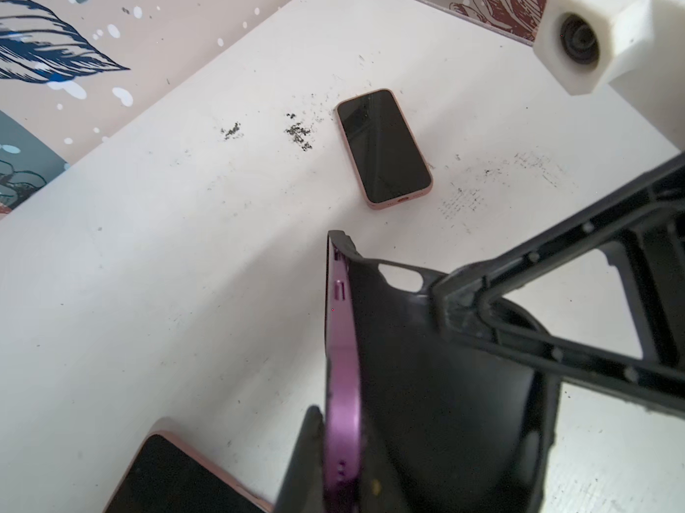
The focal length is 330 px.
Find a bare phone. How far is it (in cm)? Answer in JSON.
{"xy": [395, 178], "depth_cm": 35.5}
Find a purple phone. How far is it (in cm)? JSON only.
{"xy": [343, 389], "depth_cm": 7.2}
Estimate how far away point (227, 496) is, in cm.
24.9
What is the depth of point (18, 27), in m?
0.364
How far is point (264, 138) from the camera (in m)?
0.422
